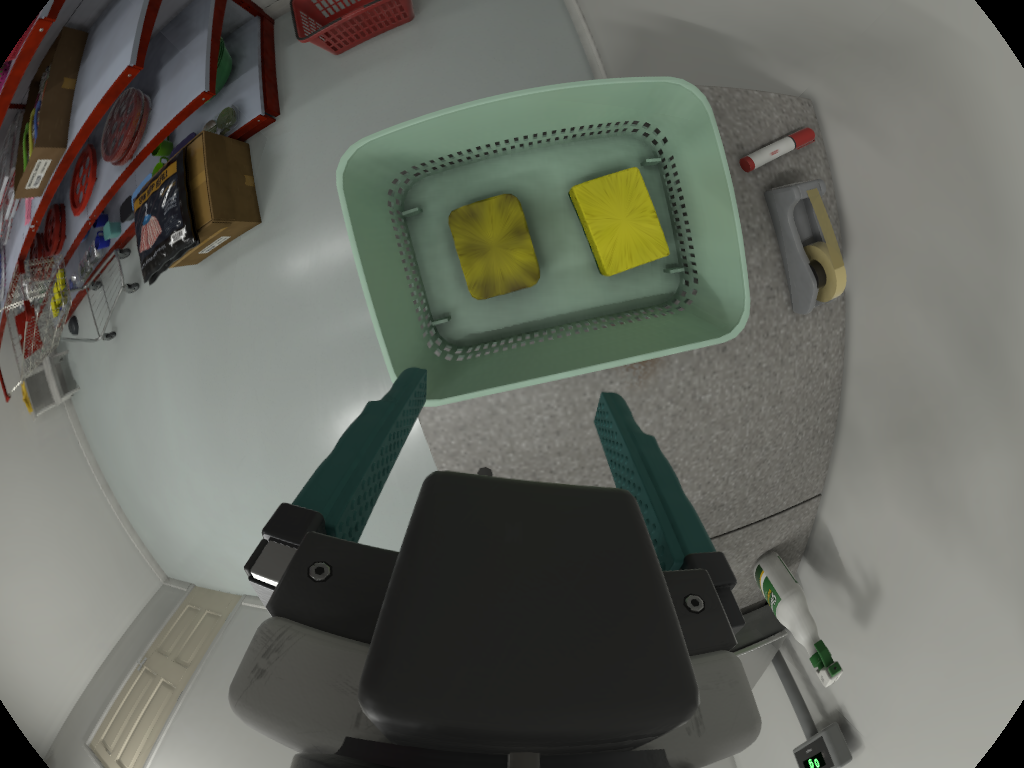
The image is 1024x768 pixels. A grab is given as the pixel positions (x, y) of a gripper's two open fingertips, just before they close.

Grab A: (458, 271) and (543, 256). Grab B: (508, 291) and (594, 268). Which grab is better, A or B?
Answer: A

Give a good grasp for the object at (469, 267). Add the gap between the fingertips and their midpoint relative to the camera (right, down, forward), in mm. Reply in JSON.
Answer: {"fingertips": [[457, 274], [544, 250]], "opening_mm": 86, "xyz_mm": [-11, -116, 331]}

